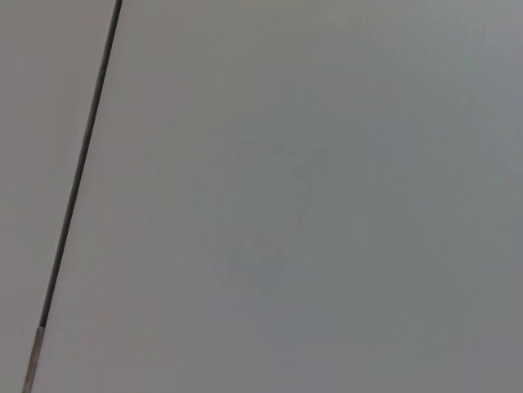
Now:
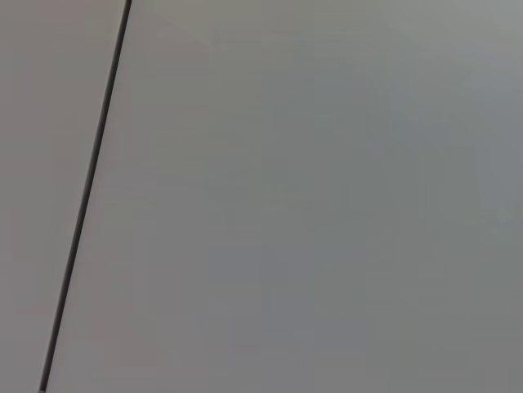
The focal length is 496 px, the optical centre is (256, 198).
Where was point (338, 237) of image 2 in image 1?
[340, 187]
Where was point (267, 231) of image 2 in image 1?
[269, 178]
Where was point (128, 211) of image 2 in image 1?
[130, 153]
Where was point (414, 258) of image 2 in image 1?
[415, 210]
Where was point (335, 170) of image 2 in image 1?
[340, 119]
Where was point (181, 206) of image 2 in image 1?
[183, 150]
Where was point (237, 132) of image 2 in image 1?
[241, 76]
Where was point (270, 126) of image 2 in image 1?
[275, 72]
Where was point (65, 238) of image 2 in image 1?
[66, 177]
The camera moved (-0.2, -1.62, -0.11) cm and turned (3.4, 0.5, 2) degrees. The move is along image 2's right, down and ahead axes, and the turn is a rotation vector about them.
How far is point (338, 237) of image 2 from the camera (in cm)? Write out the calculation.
Same point in image 1: (340, 187)
Lens distortion: small
Corrected for the turn = (340, 187) rotated by (-3.4, -0.5, -2) degrees = (336, 214)
Shift in y = 214 - 237 = -23 px
Pixels from centre = 214 - 198 = 16 px
Depth = (focal length * move down - pixels from centre * move ahead) / shift = (496 * (-1.62) - 16 * (-0.11)) / (-23) = (-803.52 - (-1.76)) / (-23) = -801.76 / (-23) = 34.9 cm
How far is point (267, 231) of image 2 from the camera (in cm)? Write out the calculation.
Same point in image 1: (269, 178)
Lens distortion: small
Corrected for the turn = (269, 178) rotated by (-3.4, -0.5, -2) degrees = (264, 207)
Shift in y = 207 - 231 = -24 px
Pixels from centre = 207 - 198 = 9 px
Depth = (focal length * move down - pixels from centre * move ahead) / shift = (496 * (-1.62) - 9 * (-0.11)) / (-24) = (-803.52 - (-0.99)) / (-24) = -802.53 / (-24) = 33.4 cm
